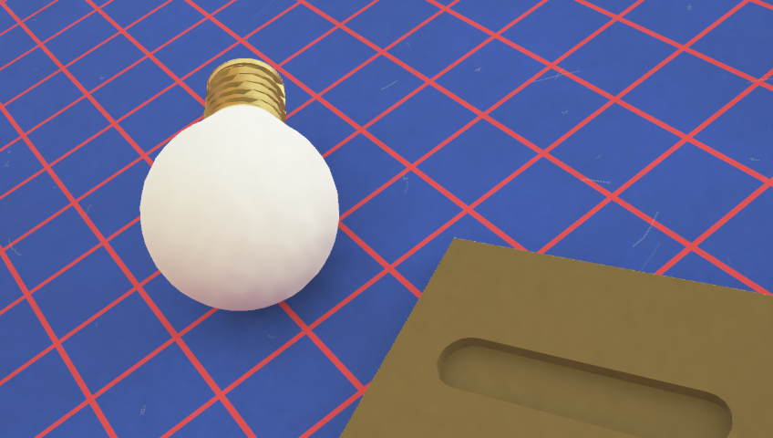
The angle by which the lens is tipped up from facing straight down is 48°.
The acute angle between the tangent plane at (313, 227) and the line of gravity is 4°.
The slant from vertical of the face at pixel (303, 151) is 29°.
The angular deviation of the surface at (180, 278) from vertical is 5°.
